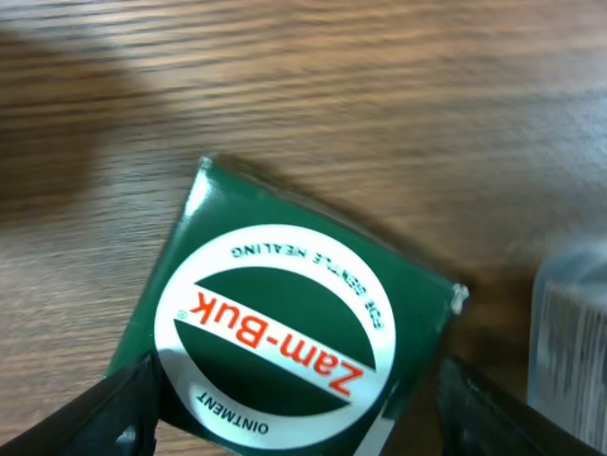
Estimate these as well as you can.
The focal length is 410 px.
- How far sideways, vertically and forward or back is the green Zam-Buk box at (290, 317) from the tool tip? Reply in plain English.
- My fingers reach the green Zam-Buk box at (290, 317) once I move 0.2 centimetres left, 1.5 centimetres up and 0.2 centimetres forward.
